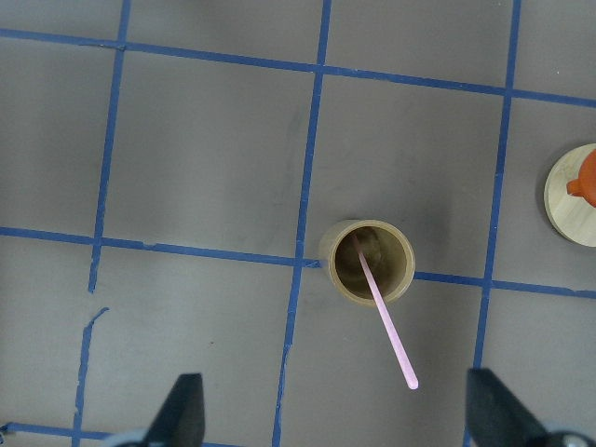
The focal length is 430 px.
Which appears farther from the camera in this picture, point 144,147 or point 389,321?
point 144,147

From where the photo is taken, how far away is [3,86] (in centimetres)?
51.7

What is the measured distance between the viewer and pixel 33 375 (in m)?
0.524

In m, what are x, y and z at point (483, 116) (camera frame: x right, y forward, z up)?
(0.226, 0.533, 0.131)

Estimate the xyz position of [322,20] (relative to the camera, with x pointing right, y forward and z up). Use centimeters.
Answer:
(2.8, 52.6, 24.6)

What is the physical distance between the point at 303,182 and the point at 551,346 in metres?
0.373

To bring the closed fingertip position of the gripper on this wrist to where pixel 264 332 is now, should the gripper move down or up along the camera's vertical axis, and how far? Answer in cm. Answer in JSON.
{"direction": "down", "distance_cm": 7.6}

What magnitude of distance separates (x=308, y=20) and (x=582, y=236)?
0.424m

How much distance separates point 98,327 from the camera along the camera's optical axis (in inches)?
20.68

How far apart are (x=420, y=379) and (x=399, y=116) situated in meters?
0.325

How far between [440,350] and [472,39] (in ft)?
1.265

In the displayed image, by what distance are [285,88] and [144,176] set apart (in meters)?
0.200

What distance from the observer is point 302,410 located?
0.534 meters

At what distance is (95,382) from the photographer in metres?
0.526

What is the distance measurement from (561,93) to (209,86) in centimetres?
43.3

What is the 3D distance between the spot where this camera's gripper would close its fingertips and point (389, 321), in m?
0.227

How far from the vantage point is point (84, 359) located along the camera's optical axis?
0.526m

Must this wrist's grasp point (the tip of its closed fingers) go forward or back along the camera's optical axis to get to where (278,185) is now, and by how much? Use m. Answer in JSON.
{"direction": "forward", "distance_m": 0.368}

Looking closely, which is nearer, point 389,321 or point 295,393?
point 389,321

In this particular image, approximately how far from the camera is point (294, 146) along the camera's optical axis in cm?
52.7

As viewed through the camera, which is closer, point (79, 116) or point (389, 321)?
point (389, 321)

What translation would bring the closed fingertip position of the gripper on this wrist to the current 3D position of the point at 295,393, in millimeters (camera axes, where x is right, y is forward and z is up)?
(-17, 373, -152)

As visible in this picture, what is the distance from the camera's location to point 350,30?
0.526 metres

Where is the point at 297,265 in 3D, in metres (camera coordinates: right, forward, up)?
(-0.003, 0.531, -0.052)

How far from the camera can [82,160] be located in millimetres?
521
